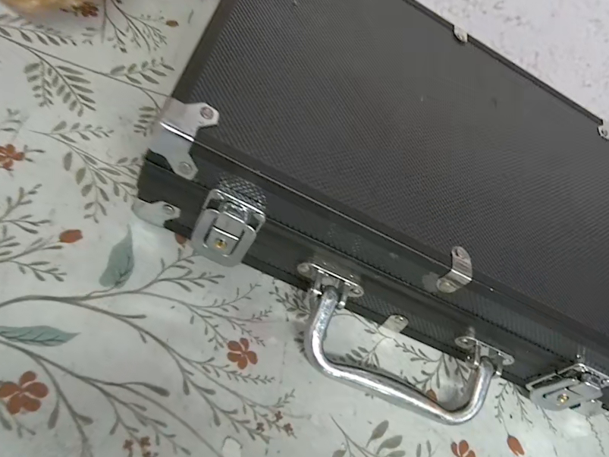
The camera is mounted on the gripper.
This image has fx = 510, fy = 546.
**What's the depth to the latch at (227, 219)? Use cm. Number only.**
22

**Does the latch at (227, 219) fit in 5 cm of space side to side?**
yep

